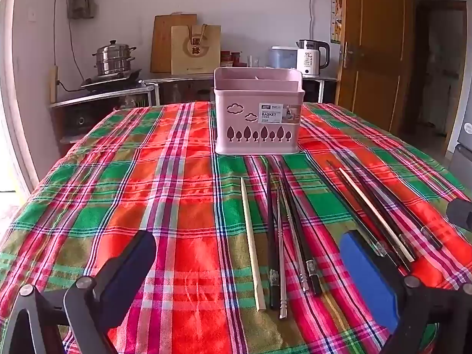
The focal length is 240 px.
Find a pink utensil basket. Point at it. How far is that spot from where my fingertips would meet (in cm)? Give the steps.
Where the fingertips would meet: at (248, 226), depth ≈ 13.1 cm
Pink utensil basket: at (259, 102), depth ≈ 36.3 cm
Ahead = object depth − fingertip depth = 36.3 − 13.1 = 23.2 cm
Right of the fingertips ≈ 1.6 cm
Down from the fingertips ≈ -13.5 cm
Total distance = √(ahead² + right² + down²) = √(23.2² + 1.6² + (-13.5)²) = 26.9 cm
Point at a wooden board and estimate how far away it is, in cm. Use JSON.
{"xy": [161, 40], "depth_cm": 141.2}
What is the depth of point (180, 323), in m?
0.142
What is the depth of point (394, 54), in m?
1.421
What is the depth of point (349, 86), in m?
1.431
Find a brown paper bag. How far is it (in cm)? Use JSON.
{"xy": [195, 45], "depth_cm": 128.5}
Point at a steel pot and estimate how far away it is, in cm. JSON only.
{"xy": [114, 57], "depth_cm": 116.3}
